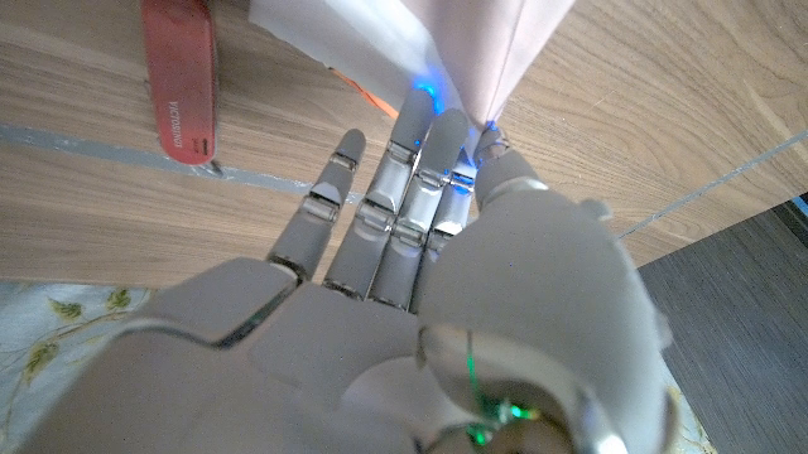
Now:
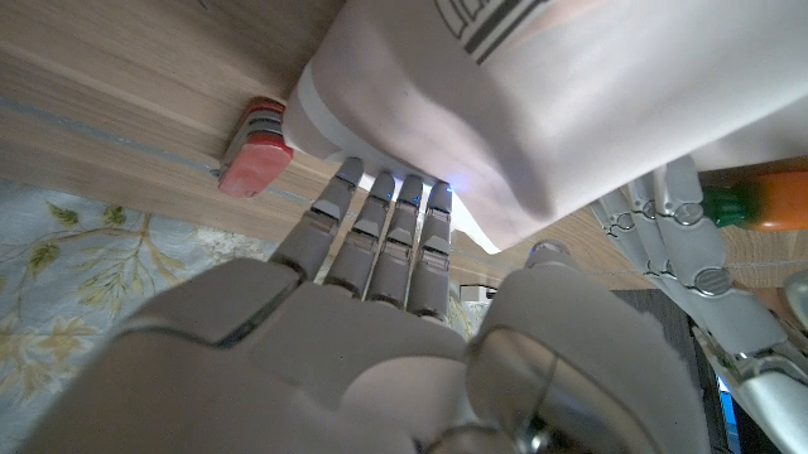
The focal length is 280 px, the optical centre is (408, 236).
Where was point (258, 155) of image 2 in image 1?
[162, 20]
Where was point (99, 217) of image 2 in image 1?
[102, 304]
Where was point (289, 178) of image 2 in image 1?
[256, 140]
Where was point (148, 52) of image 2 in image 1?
out of view
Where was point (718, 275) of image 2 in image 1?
out of view
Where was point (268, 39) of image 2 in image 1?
out of view
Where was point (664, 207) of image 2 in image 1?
out of view
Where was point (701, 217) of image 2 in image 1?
out of view
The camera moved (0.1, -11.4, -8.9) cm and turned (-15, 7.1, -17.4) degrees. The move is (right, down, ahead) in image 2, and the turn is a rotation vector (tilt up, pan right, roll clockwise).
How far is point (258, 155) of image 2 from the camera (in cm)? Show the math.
Match in image 1: (162, 20)
Lens distortion: small, but non-square pixels can throw off triangulation
Estimated depth ≈ 17.9 cm
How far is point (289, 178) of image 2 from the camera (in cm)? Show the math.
Match in image 1: (256, 140)
Lens distortion: small
With the camera's turn undone = (256, 140) rotated by (15, -7.1, 17.4) degrees = (235, -26)
Shift in y = -26 - 178 = -204 px
Pixels from centre = -26 - 236 = -262 px
Depth = (focal length × move down - pixels from centre × move ahead) / shift = (280 × (-11.4) - (-262) × (-8.9)) / (-204) = (-3192 - 2331.8) / (-204) = -5523.8 / (-204) = 27.1 cm
